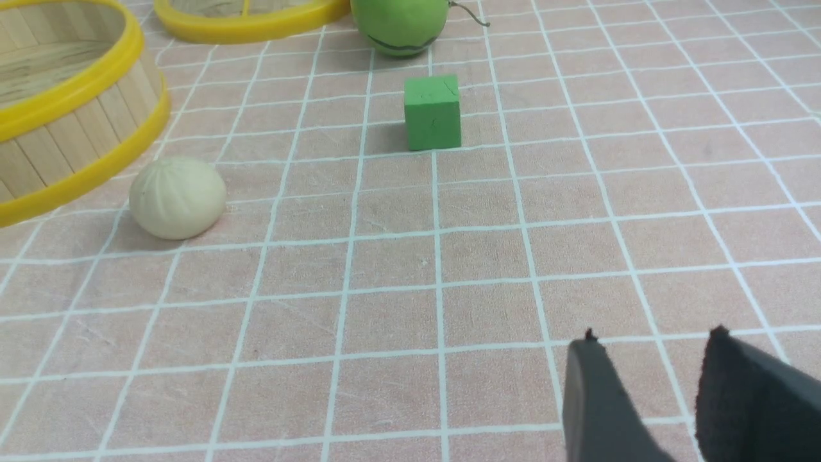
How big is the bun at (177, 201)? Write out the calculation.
True size ≈ 4.8 cm
Endpoints: (175, 240), (180, 156)
Apparent size = sqrt((180 - 175)^2 + (240 - 156)^2) = 84 px
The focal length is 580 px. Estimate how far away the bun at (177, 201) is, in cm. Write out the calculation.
Distance from the camera = focal length * true size / apparent size = 580 * 4.8 / 84 = 33.1 cm
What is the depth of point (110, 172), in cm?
38.9
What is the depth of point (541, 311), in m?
0.277
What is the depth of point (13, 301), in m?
0.316
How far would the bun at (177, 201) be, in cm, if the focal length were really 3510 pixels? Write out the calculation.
Distance from the camera = focal length * true size / apparent size = 3510 * 4.8 / 84 = 200.6 cm
